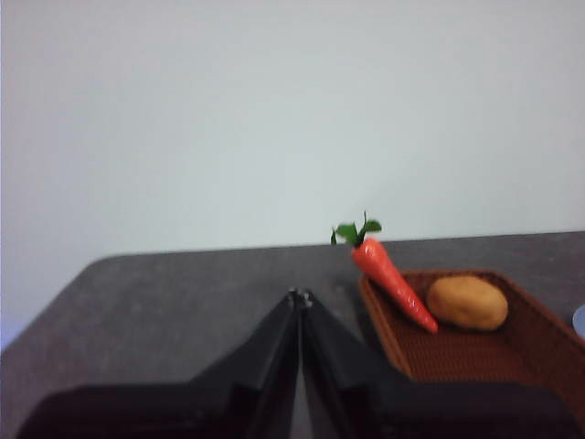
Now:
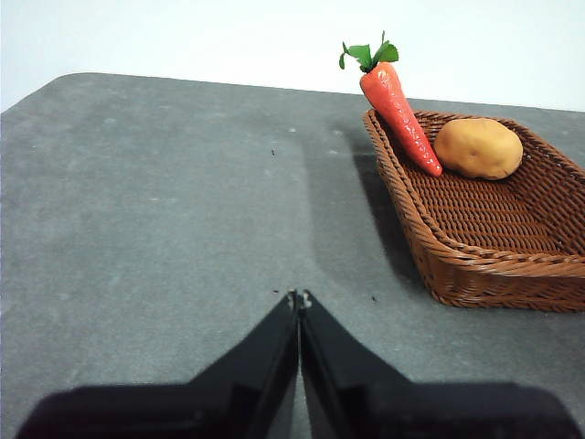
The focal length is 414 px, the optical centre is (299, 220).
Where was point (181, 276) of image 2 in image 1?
out of view
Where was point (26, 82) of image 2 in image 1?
[60, 269]
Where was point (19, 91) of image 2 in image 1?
[54, 277]
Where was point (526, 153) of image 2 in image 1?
[511, 305]
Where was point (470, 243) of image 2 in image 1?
hidden
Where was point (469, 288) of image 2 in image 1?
out of view
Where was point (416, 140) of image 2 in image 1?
[407, 301]
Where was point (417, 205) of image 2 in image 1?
hidden
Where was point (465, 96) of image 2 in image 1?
[453, 232]
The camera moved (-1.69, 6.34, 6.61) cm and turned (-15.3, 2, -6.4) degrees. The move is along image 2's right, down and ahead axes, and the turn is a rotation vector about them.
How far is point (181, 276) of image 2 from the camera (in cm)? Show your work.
Same point in image 1: out of view, so can't triangulate
Estimated depth ≈ 30.5 cm
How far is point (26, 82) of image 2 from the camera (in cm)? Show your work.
Same point in image 1: (60, 269)
Lens distortion: small
With the camera's turn undone = (60, 269) rotated by (15.3, -2, 6.4) degrees = (39, 129)
Parallax in y = 129 - 82 = 47 px
Pixels from centre = 129 - 220 = -91 px
Depth = (focal length × move down - pixels from centre × move ahead) / parallax = (414 × 6.34 - (-91) × 6.61) / 47 = (2624.76 - (-601.51)) / 47 = 3226.27 / 47 = 68.6 cm
